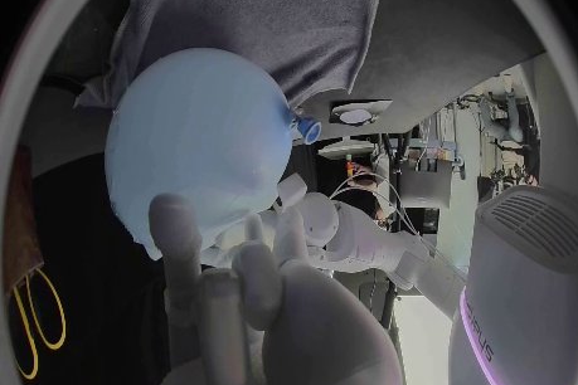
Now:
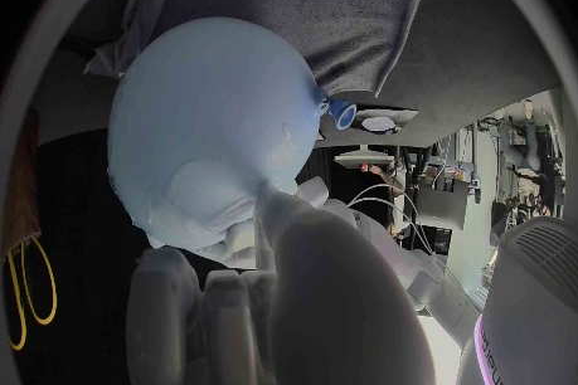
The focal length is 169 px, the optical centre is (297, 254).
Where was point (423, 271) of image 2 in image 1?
[408, 251]
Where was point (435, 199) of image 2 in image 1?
[419, 181]
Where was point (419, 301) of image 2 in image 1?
[408, 280]
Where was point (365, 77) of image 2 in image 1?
[337, 77]
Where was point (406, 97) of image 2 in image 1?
[378, 89]
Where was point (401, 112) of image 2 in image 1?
[375, 103]
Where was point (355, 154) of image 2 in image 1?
[338, 145]
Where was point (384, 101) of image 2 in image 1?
[358, 95]
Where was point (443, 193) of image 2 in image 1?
[427, 173]
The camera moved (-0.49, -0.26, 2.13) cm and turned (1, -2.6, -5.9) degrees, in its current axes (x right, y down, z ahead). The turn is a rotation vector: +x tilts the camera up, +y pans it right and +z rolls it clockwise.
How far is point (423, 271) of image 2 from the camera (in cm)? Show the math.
Same point in image 1: (408, 251)
Lens distortion: too large to triangulate
Depth by eye ≈ 34.3 cm
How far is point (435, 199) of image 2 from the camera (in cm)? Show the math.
Same point in image 1: (419, 181)
Lens distortion: too large to triangulate
Depth by eye ≈ 101.9 cm
